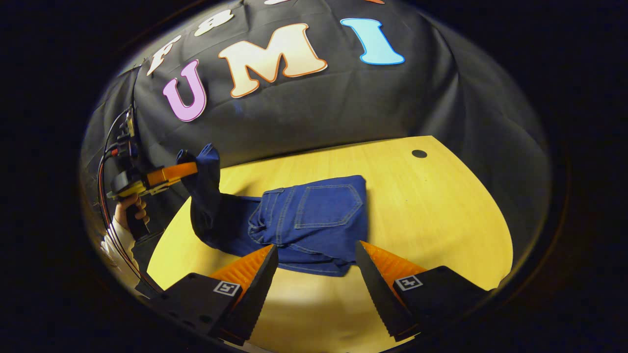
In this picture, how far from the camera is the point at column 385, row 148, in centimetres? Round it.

~55 centimetres.

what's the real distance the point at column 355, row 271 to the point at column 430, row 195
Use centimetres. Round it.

~28 centimetres.

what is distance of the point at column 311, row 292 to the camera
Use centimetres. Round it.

~22 centimetres.

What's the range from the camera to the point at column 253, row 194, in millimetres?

~525 millimetres.

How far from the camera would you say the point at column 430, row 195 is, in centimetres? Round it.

~32 centimetres.

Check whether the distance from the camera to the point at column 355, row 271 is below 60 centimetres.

Yes.

